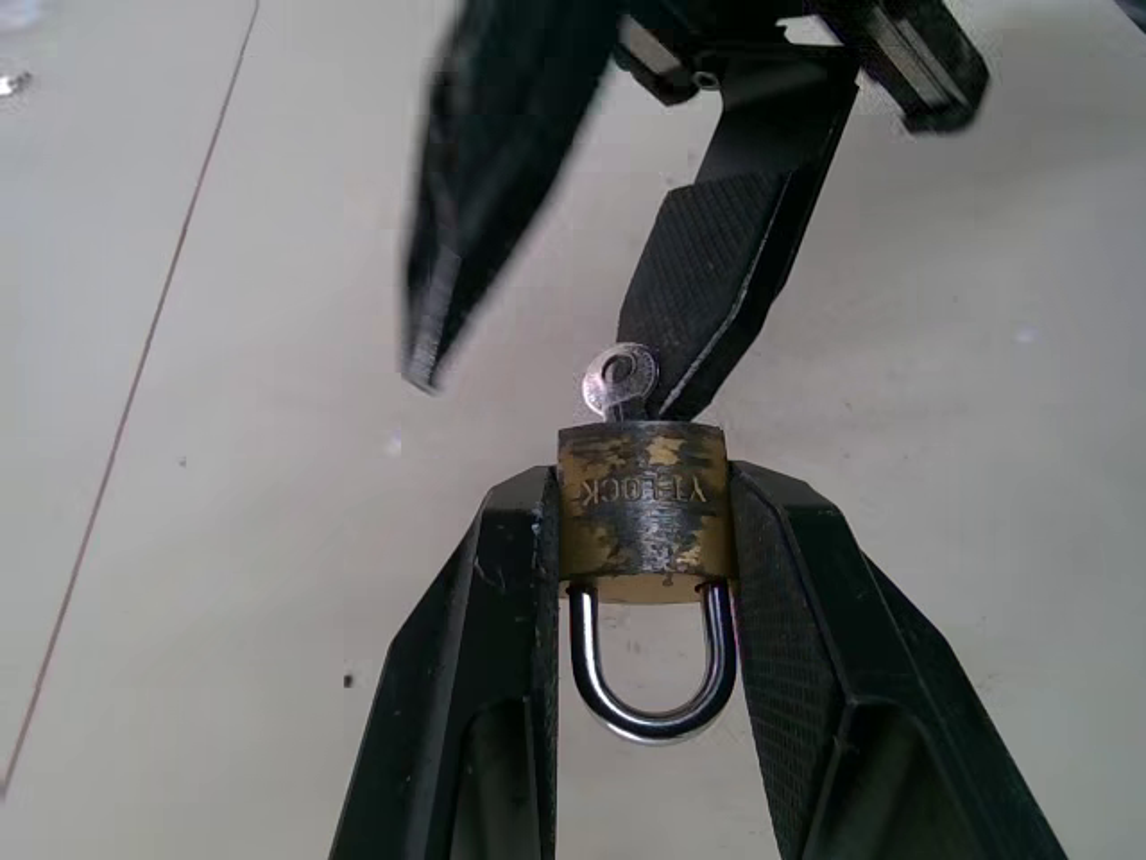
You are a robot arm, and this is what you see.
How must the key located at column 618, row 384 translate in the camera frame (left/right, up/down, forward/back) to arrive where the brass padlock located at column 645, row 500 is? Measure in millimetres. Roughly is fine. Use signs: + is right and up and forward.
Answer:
2, -16, -17
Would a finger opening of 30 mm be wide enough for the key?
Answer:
Yes.
